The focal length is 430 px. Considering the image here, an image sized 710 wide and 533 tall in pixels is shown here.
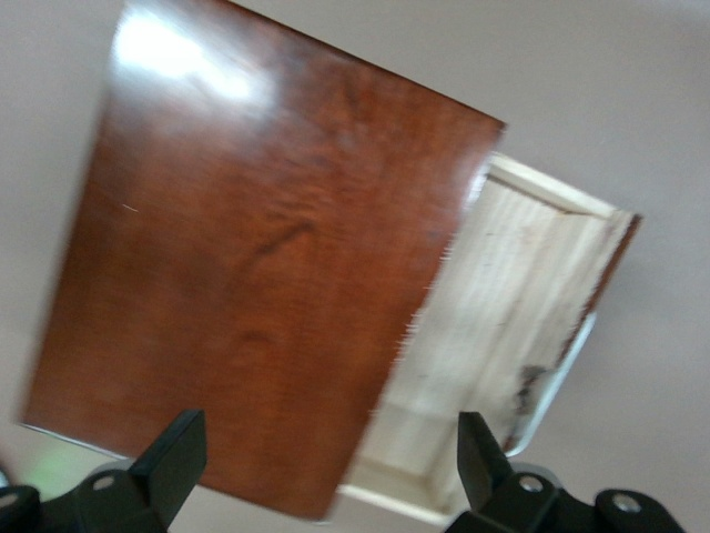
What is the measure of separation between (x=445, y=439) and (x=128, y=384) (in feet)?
0.972

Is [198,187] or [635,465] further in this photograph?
[635,465]

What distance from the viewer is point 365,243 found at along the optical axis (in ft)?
0.997

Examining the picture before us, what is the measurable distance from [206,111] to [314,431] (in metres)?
0.244

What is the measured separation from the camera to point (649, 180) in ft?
1.663

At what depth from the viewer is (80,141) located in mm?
493

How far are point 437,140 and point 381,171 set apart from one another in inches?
1.71

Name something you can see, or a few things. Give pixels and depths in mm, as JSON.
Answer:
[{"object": "box lid", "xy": [267, 255], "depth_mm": 305}, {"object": "open drawer", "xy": [510, 334], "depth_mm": 399}]

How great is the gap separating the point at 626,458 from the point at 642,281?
0.800 ft

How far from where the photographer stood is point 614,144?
0.499m

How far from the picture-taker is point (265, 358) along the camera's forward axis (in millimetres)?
320

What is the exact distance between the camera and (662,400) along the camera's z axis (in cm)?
55.9

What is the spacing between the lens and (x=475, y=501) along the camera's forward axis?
0.410ft

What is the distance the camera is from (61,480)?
1.909ft

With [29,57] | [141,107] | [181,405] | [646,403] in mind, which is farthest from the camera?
[646,403]

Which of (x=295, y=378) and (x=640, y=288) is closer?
(x=295, y=378)

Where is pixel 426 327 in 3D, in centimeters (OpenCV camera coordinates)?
(6.5, 5.3, 41.3)

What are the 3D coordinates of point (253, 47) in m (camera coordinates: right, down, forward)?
(-0.068, -0.146, 0.278)
